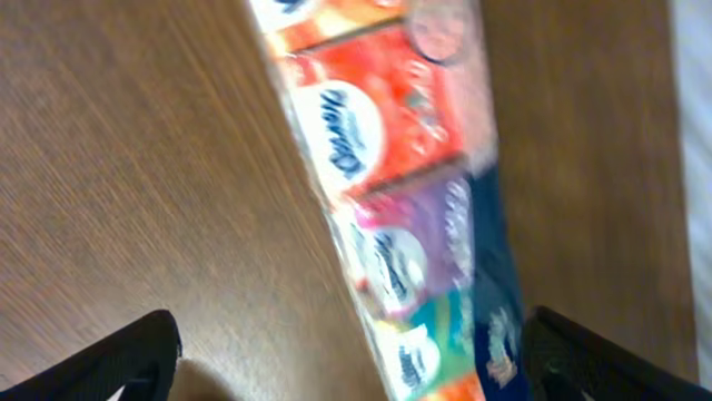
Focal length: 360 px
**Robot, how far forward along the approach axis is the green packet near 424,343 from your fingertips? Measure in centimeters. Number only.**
4.4

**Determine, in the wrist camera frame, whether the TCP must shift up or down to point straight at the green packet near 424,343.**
down

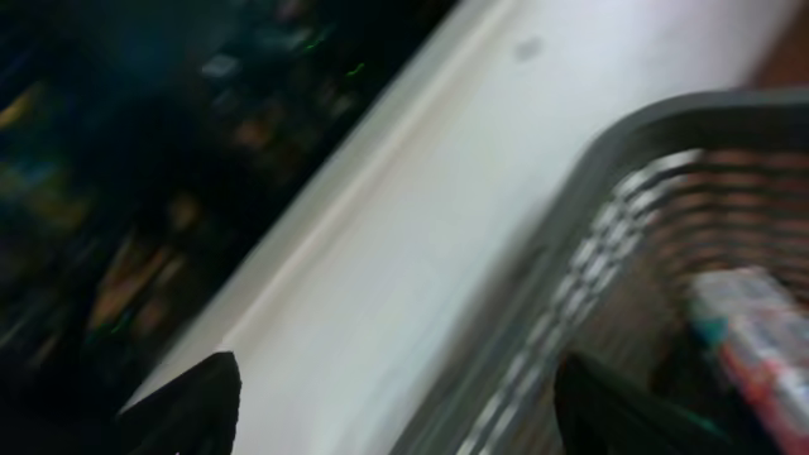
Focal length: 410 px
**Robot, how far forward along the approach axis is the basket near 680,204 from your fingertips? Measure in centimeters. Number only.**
25.7

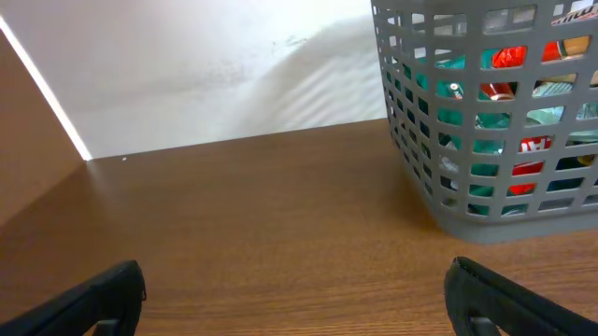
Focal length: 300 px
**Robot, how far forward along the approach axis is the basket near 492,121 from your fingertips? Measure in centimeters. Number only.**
14.9

